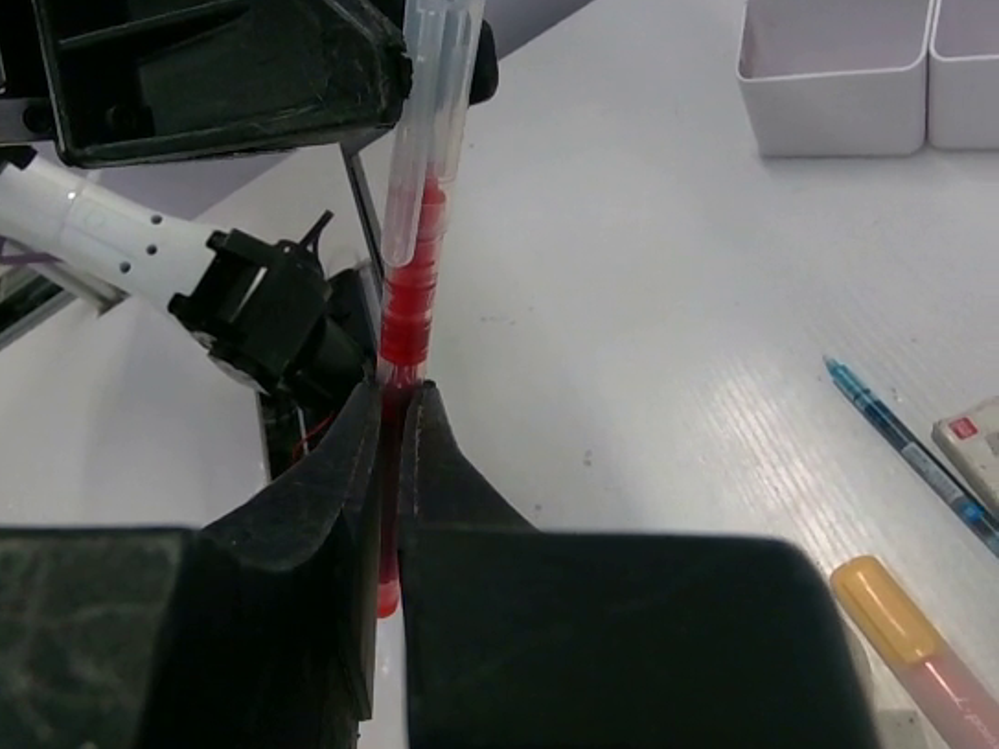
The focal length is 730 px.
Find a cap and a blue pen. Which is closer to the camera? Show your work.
Cap: pixel (871, 595), depth ≈ 30.8 cm
Blue pen: pixel (854, 389), depth ≈ 36.4 cm
Compare the depths: 30.8 < 36.4
Closer: cap
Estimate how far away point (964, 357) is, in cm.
35.0
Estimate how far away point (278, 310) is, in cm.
43.6
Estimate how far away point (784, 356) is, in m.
0.395
